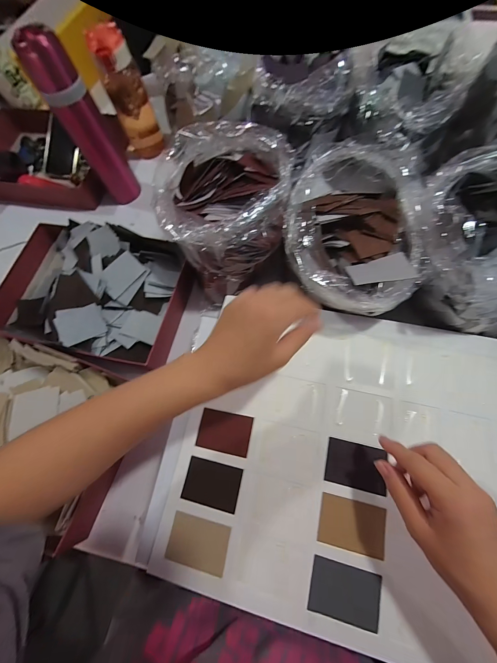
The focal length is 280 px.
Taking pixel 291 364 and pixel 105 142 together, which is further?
pixel 105 142

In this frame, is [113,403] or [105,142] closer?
[113,403]

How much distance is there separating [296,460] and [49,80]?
0.598m

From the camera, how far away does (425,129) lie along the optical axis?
1.364ft

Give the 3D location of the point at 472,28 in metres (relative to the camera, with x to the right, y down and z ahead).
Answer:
(0.326, -0.441, 0.401)

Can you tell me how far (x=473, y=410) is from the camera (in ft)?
1.080

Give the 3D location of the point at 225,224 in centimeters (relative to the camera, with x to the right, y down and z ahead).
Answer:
(-2.8, -13.2, 33.9)

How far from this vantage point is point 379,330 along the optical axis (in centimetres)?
37.3

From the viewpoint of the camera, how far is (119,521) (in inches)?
14.56

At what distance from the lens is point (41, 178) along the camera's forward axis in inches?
22.71

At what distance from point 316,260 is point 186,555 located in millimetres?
373

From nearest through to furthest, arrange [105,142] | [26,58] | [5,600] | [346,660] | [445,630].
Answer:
1. [5,600]
2. [445,630]
3. [346,660]
4. [26,58]
5. [105,142]

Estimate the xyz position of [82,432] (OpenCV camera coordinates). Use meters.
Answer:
(-0.130, 0.079, 0.216)

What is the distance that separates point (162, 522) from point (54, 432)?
0.618 feet

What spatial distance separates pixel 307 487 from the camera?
1.030 ft

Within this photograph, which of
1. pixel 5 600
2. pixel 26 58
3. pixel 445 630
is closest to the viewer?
pixel 5 600

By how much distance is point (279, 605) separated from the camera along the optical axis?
280mm

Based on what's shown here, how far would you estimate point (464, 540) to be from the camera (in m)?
0.204

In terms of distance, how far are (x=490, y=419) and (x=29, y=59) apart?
0.733 metres

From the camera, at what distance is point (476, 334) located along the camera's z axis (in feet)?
1.193

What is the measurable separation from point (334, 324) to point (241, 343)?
203 millimetres

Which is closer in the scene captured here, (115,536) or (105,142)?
(115,536)

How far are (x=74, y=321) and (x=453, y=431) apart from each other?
0.537 meters
